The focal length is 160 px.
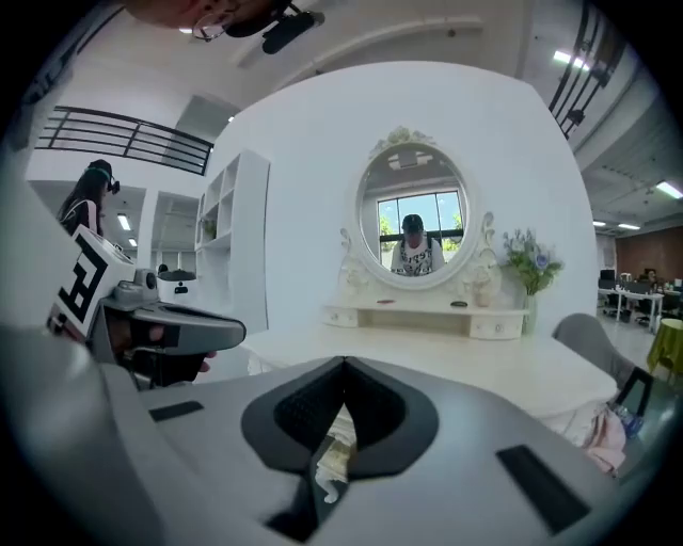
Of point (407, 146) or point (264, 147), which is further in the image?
point (264, 147)

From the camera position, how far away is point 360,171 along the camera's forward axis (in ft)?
2.235

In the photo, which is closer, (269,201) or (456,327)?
(456,327)

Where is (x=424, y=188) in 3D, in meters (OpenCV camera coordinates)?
(0.332, -0.365, 0.585)

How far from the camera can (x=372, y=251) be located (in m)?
0.689

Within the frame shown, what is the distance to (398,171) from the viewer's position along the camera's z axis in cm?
62.4

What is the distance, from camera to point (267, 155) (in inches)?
43.01

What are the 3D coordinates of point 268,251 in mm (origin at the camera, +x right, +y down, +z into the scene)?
(-528, -170, 1055)

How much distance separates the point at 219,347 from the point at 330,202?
792mm

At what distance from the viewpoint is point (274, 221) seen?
1.016m

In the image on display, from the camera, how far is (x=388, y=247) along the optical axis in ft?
2.176

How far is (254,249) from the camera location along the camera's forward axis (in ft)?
3.383

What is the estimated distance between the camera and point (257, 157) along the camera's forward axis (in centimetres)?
98.3

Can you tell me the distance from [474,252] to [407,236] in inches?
10.44

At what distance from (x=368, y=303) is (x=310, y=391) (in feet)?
1.814

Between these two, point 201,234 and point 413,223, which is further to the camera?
point 201,234

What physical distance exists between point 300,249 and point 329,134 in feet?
2.349

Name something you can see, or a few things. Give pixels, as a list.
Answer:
- flower vase (529,267)
- mirror (413,219)
